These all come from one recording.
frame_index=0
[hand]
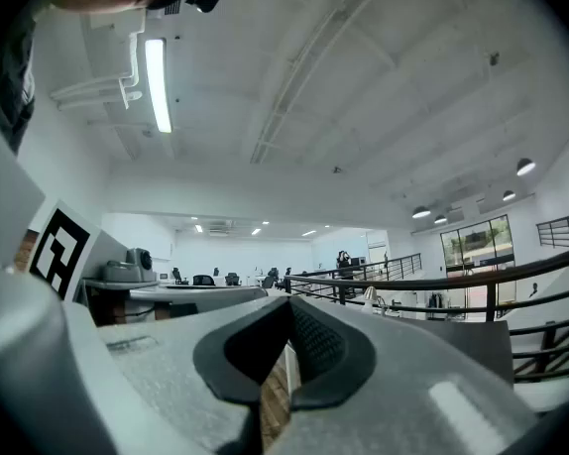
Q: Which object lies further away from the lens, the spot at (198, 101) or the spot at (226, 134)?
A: the spot at (226, 134)
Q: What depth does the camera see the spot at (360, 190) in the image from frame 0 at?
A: 433 centimeters
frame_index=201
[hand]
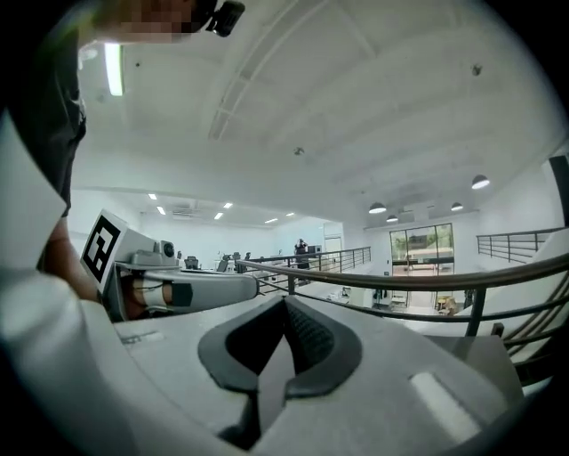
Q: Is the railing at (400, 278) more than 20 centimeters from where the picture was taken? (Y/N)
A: Y
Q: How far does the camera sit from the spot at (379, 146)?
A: 279 centimeters
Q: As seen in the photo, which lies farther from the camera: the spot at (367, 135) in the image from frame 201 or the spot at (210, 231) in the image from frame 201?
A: the spot at (210, 231) in the image from frame 201
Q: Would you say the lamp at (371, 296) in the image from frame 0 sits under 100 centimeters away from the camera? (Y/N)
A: Y
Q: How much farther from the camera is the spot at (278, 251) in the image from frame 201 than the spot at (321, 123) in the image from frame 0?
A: 417 centimeters
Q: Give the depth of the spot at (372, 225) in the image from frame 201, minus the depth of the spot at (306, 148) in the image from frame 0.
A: 337 centimeters
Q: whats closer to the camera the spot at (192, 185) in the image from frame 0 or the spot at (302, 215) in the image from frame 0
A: the spot at (192, 185) in the image from frame 0
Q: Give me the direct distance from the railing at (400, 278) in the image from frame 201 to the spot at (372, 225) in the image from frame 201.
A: 704 centimeters
